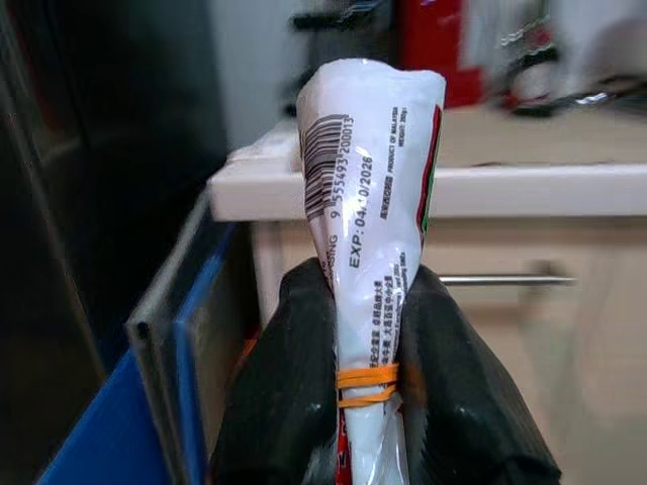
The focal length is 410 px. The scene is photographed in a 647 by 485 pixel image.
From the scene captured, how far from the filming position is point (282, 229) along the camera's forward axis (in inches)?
12.21

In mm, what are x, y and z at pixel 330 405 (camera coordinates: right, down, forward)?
(0, 24, 59)

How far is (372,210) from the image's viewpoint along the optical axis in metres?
0.08

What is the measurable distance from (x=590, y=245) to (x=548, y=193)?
0.208 ft

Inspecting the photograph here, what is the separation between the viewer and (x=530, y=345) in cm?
35.5

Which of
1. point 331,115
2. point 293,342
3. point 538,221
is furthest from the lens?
point 538,221

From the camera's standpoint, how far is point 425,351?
64 mm

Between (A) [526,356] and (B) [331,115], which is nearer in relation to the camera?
(B) [331,115]

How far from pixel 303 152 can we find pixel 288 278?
2.9 centimetres

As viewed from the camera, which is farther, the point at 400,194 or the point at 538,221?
the point at 538,221

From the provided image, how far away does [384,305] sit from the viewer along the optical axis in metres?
0.07

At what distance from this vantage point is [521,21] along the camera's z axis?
0.60m

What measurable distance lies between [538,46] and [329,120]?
1.968 ft

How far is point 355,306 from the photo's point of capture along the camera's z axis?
0.07 m

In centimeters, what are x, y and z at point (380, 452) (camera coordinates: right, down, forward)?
(0.9, 3.7, 7.1)

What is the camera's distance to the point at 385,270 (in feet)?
0.25
